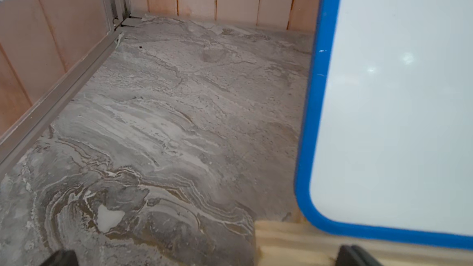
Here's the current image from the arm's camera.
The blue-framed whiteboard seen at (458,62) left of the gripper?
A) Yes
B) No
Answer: B) No
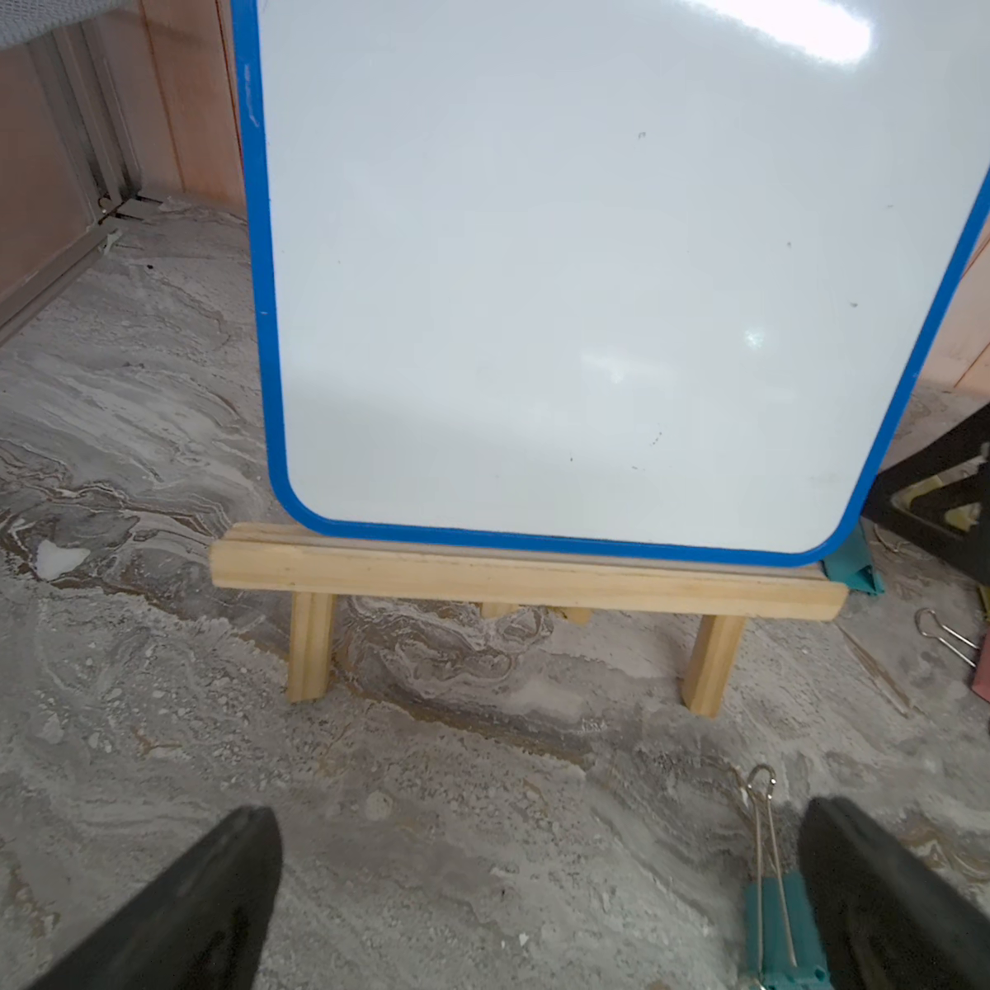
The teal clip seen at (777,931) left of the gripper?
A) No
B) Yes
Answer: A) No
